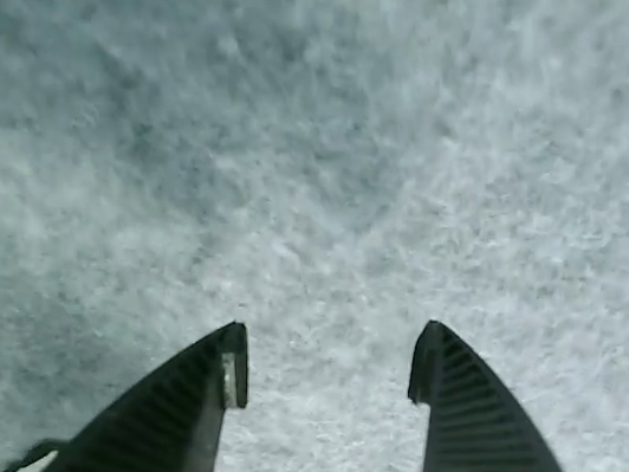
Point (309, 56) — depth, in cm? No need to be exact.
13 centimeters.
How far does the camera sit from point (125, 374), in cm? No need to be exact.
17 centimeters.
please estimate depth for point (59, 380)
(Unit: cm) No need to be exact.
17 centimeters.
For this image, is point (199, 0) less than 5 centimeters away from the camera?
Nope.
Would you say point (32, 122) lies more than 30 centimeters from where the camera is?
Nope.
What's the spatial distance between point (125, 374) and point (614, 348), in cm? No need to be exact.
15 centimeters.
